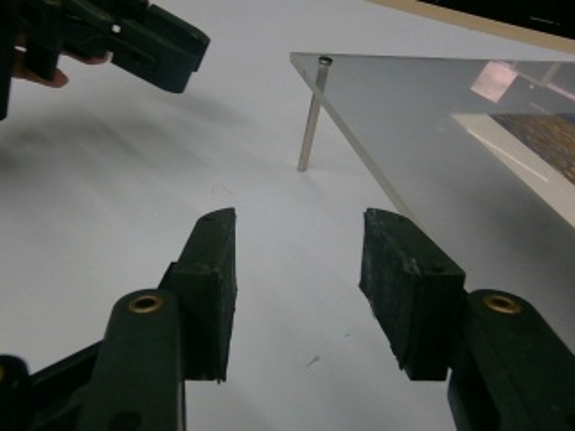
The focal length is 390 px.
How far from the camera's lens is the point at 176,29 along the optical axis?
228mm

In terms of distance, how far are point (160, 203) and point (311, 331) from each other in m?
0.119

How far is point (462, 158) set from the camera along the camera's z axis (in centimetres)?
16.1

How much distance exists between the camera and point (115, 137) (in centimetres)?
27.9

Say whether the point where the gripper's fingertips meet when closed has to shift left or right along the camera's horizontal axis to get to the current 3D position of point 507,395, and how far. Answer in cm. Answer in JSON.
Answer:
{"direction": "right", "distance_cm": 2.8}

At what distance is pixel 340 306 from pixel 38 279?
15.2cm

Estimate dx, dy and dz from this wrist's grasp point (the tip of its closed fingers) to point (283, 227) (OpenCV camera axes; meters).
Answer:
(-0.006, 0.000, 0.106)

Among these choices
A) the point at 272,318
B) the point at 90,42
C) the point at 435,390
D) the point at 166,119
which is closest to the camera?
the point at 435,390

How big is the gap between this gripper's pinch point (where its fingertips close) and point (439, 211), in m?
0.055

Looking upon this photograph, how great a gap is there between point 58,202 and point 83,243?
0.141ft

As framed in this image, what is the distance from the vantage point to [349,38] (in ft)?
1.327

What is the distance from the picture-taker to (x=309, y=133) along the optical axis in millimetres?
234

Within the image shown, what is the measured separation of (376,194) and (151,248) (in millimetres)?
133

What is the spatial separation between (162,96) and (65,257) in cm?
17.3

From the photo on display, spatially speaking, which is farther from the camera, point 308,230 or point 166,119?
point 166,119

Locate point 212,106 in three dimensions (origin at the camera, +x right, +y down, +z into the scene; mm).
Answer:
(-60, -87, 310)

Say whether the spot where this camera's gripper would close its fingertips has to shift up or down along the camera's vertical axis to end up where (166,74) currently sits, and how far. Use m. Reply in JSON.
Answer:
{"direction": "up", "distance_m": 0.087}

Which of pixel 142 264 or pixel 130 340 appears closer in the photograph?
pixel 130 340

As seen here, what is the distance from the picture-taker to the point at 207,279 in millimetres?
72

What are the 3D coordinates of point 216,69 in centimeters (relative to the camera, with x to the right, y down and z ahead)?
(-6.6, -13.5, 35.6)

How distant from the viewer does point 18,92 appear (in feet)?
1.078

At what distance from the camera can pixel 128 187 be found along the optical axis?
0.240 meters

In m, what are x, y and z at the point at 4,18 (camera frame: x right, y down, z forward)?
(-0.142, -0.099, 0.187)

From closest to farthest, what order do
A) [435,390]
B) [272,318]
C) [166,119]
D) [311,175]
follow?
[435,390] < [272,318] < [311,175] < [166,119]

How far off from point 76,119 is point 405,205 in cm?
27.2

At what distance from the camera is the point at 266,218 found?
0.732 ft

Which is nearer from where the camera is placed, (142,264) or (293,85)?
(142,264)
